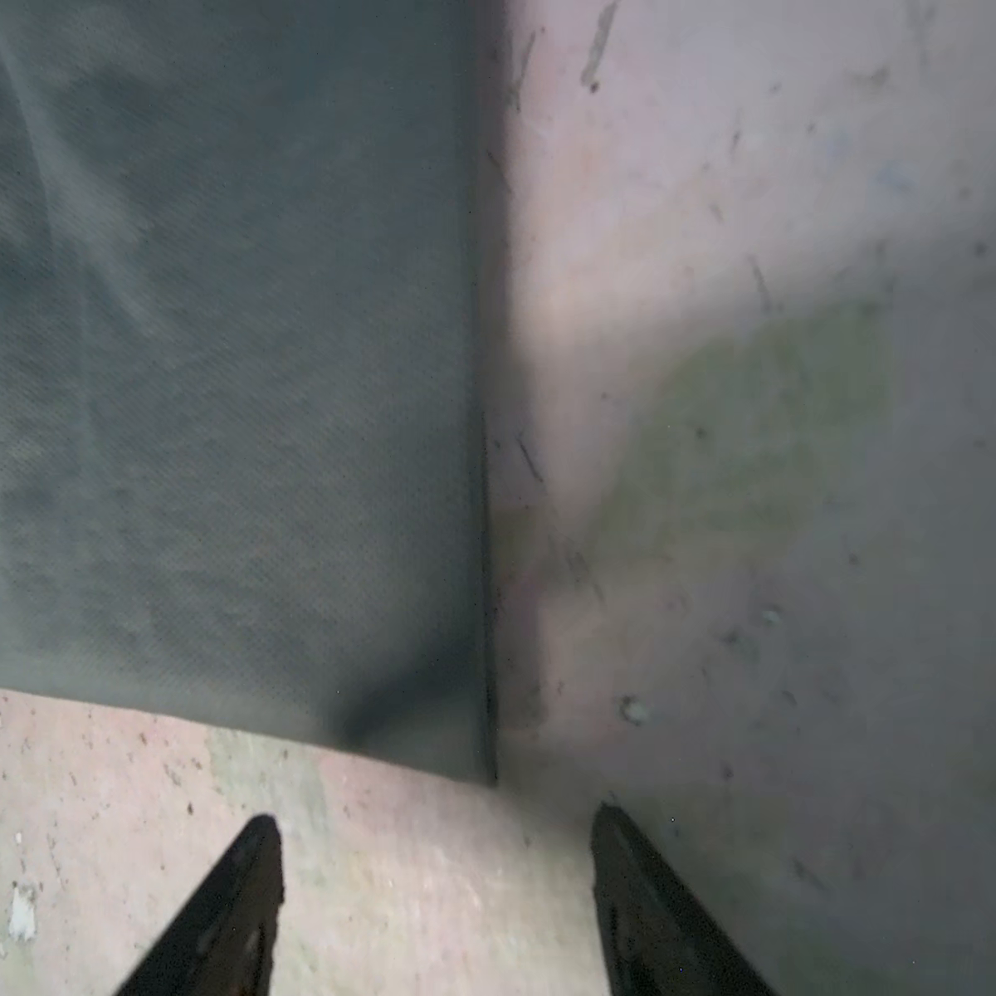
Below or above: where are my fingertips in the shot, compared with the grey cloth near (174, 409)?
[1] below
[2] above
1
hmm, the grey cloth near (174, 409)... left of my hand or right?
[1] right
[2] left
2
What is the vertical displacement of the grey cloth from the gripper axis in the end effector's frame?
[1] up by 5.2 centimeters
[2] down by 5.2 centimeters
1
